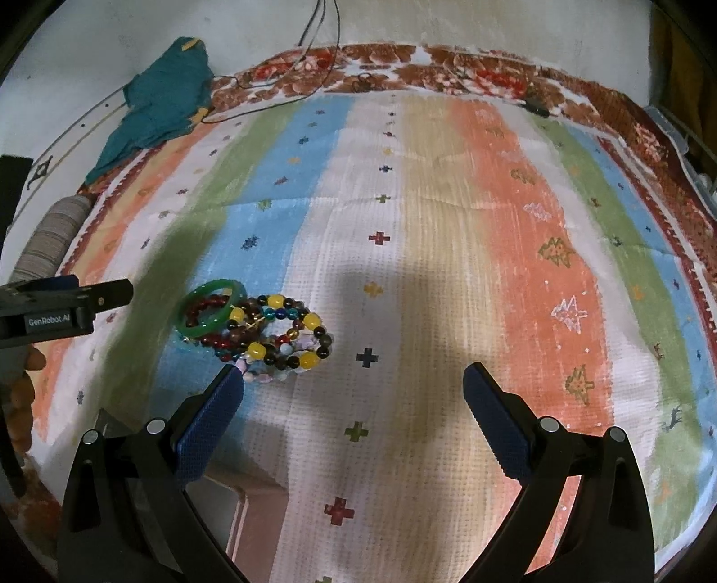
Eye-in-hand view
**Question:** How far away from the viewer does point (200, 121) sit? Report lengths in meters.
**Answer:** About 0.572 meters from the camera.

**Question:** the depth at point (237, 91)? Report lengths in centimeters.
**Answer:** Its depth is about 62.3 centimeters.

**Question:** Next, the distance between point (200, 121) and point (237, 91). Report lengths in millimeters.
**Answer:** ~163 millimeters

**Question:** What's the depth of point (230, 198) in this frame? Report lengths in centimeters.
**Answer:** It's about 33.6 centimeters away.

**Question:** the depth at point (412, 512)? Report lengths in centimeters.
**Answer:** About 13.2 centimeters from the camera.

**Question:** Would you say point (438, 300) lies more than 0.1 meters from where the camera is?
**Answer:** Yep

